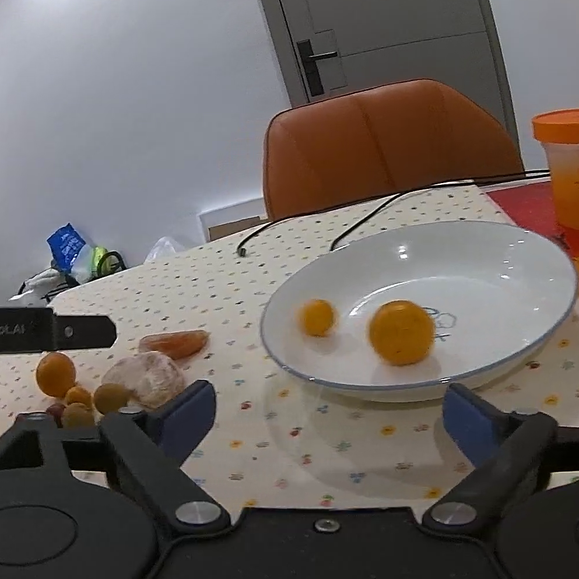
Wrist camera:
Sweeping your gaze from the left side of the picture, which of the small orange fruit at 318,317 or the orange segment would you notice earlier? the orange segment
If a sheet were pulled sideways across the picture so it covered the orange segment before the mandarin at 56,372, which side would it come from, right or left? right
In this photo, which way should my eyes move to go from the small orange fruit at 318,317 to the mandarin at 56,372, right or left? left
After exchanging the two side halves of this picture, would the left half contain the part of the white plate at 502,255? yes
